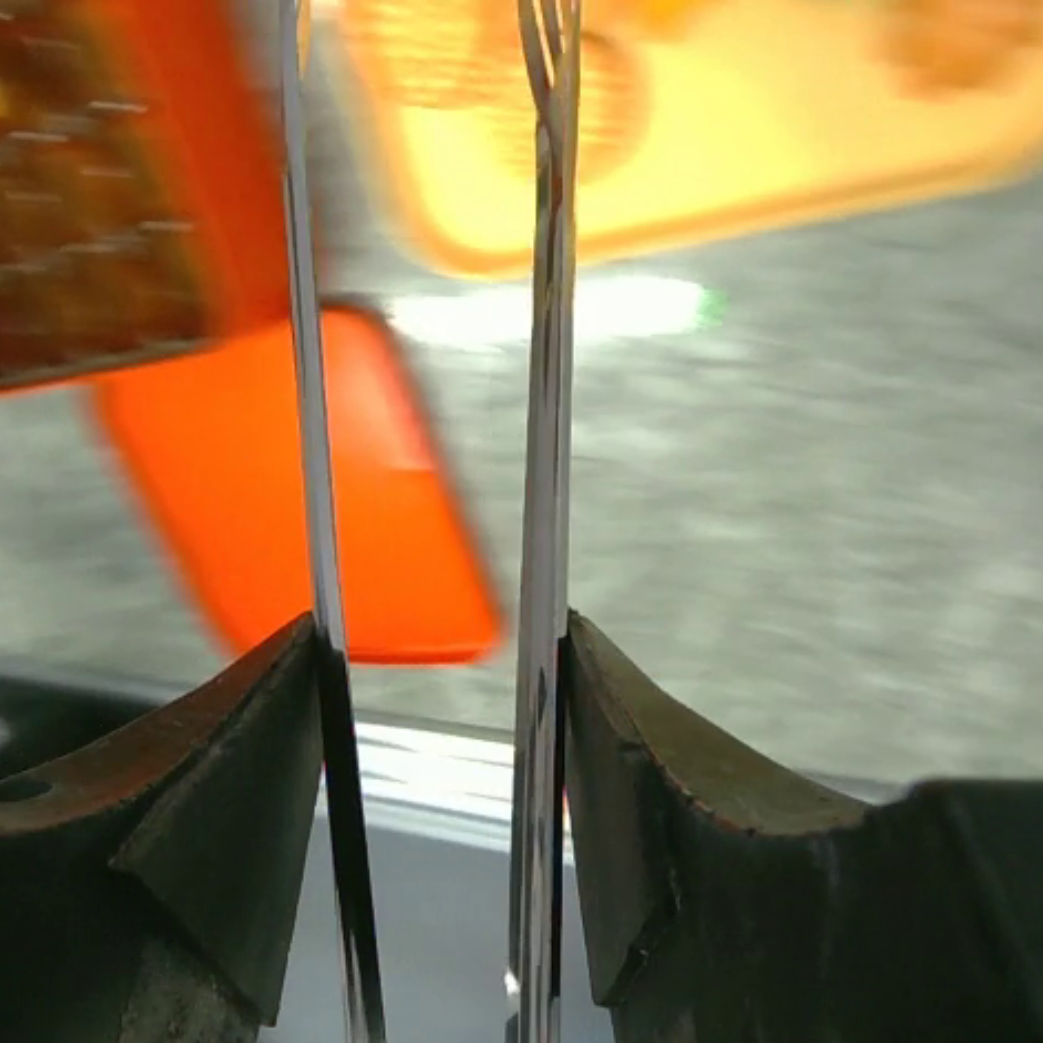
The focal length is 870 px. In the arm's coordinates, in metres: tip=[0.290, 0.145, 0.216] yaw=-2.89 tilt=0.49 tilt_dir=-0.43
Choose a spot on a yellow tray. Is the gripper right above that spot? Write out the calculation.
Yellow tray: at (769, 111)
Going straight down, the gripper lands at: (684, 288)
Error right in the image ≈ 0.019 m
Error up in the image ≈ 0.059 m
Image right, in the arm's axes = (cos(yaw), sin(yaw)) = (cos(-2.89), sin(-2.89)) = (-0.969, -0.249)
Image up, in the arm's axes = (-sin(yaw), cos(yaw)) = (0.249, -0.969)
Move = error right * image right + error up * image up = 0.019 * (-0.969, -0.249) + 0.059 * (0.249, -0.969) = (-0.004, -0.062) m
Goal = tip + move = (0.290, 0.145) + (-0.004, -0.062) = (0.286, 0.083) m
Length of the move = sqrt((-0.004)^2 + (-0.062)^2) = 0.062 m
Lined up (within 0.02 m)? 0.062 >= 0.02, so no
